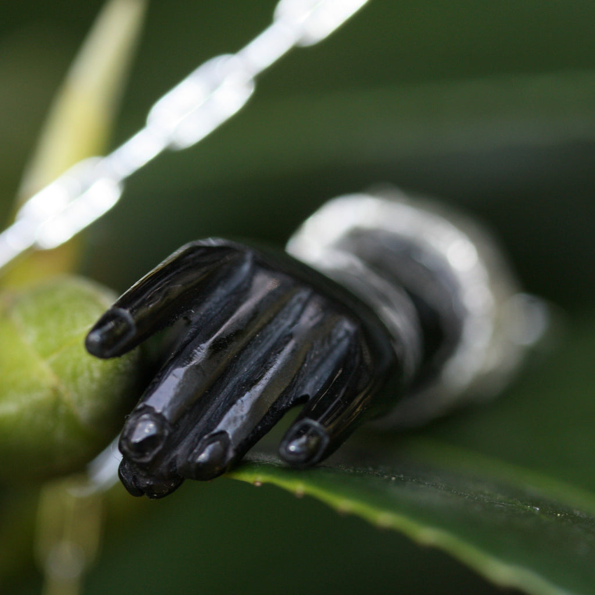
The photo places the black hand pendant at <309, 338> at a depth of 43 mm.
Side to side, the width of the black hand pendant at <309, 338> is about 9 mm.
